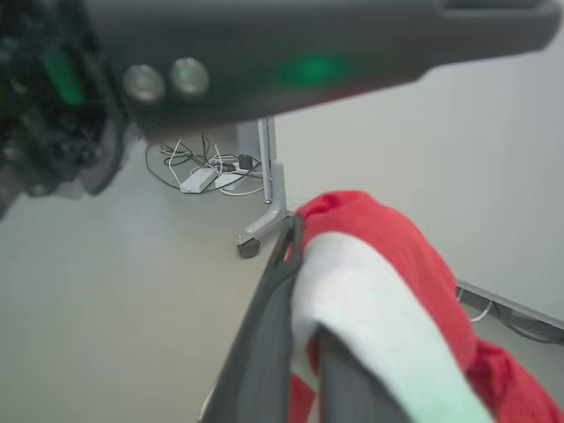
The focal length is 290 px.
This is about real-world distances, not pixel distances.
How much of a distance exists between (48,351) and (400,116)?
888 mm

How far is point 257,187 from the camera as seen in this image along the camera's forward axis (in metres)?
1.243

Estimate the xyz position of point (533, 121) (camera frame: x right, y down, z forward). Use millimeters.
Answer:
(402, -145, 415)

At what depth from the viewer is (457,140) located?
1.654ft

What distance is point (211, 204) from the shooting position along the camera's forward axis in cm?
114.4

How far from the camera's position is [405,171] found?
0.599 meters

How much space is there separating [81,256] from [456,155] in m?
1.039

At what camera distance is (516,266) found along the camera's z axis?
1.712 feet

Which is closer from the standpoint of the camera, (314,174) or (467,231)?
(467,231)

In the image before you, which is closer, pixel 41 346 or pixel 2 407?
pixel 2 407

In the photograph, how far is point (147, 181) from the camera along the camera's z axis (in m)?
1.337

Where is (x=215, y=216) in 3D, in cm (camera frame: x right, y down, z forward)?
(-23.5, 1.7, 105.9)

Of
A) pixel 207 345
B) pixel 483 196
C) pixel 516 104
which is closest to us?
pixel 516 104

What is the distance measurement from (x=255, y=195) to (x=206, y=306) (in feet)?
1.826

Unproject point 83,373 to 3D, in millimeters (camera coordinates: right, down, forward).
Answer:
(-393, 322, 589)

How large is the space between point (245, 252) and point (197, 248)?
171mm

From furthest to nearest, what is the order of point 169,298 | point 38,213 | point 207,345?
1. point 38,213
2. point 169,298
3. point 207,345

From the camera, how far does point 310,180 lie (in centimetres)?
79.7

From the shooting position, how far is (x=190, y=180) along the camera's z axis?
1261 millimetres

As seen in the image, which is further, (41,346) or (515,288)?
(41,346)

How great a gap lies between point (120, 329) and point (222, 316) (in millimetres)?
227

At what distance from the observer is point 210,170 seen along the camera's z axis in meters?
1.318

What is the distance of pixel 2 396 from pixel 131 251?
431 millimetres
